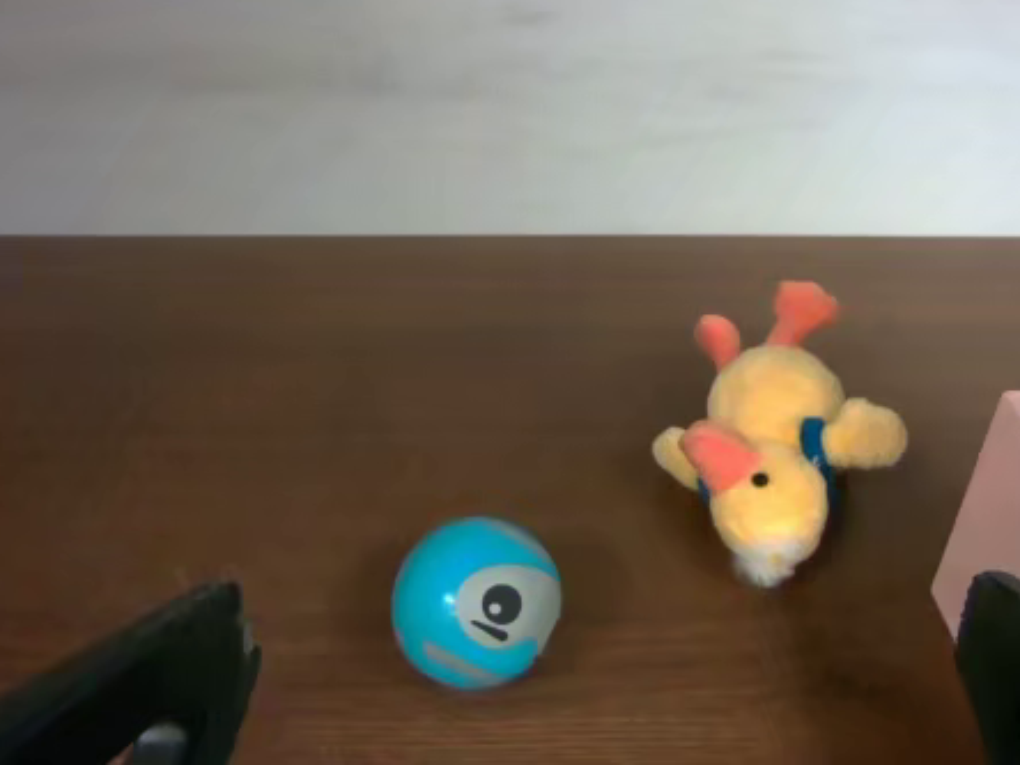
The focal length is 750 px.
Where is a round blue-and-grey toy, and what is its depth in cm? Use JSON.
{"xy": [476, 593], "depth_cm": 24.3}
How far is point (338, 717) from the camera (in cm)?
26.3
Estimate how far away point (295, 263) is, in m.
0.578
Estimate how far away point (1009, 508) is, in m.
0.256
